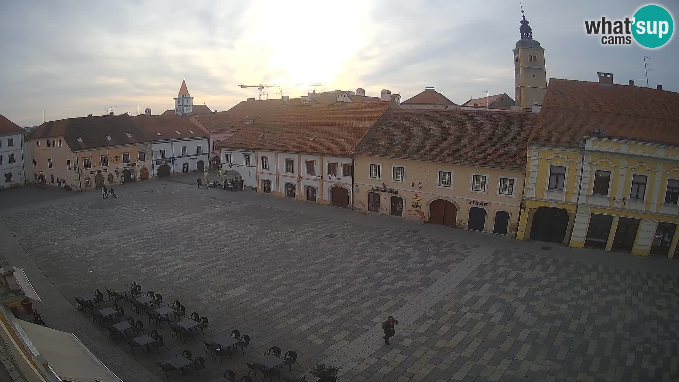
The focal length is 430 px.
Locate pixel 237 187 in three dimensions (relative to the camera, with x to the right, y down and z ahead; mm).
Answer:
(-11303, -372, 48188)

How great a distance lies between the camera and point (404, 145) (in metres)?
34.8

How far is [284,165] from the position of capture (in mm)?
43000

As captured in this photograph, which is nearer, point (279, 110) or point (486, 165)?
point (486, 165)

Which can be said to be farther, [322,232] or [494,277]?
[322,232]

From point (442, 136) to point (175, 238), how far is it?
21.4 m

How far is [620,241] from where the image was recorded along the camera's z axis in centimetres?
2692

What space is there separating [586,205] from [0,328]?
28792 mm

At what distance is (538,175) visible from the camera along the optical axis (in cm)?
2809

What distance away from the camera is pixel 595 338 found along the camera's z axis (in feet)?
56.6

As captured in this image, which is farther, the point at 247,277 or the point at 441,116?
the point at 441,116

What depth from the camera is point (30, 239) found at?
31.7 m

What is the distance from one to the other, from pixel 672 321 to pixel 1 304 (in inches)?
958

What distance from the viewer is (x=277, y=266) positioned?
2520 cm

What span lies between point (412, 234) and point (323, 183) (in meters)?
11.8

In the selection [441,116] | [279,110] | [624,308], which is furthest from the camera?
[279,110]

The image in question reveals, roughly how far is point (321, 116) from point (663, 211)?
96.7 ft

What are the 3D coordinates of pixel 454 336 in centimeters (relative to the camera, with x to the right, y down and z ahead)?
(463, 586, 1755)

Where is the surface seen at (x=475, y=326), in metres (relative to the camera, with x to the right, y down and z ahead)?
(5.69, 5.69, 18.25)

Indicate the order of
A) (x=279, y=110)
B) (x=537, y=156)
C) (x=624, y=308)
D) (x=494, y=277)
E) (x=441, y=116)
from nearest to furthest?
(x=624, y=308), (x=494, y=277), (x=537, y=156), (x=441, y=116), (x=279, y=110)

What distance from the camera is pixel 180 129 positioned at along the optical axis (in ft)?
202

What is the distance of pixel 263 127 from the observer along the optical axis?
1880 inches

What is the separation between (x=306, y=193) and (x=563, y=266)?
940 inches
